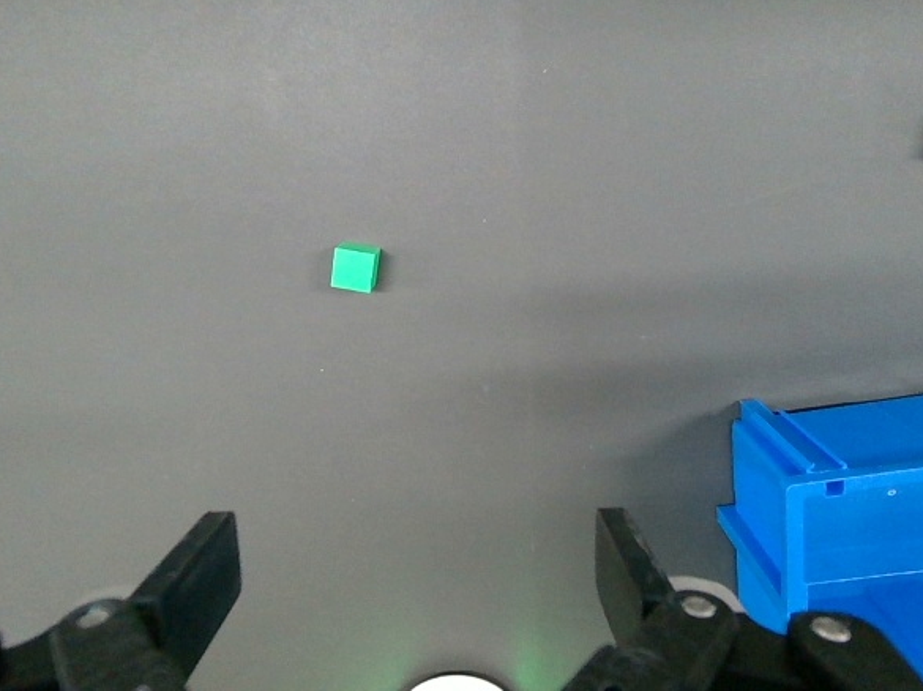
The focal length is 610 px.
left/right shift for the green cube: 3.1 inches to the left.
Own-frame vertical end effector shift toward the green cube: Up.
gripper advance to level with the green cube: 14.8 inches.
